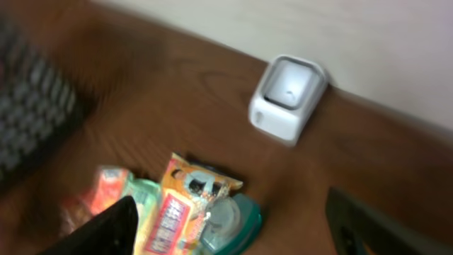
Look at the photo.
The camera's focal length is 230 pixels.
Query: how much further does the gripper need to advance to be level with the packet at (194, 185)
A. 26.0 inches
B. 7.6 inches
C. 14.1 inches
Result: B.
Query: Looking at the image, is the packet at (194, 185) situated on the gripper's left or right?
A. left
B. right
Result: A.
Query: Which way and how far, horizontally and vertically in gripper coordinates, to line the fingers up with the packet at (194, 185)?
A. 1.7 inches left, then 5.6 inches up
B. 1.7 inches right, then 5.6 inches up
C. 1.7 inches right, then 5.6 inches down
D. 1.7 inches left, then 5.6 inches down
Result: D.
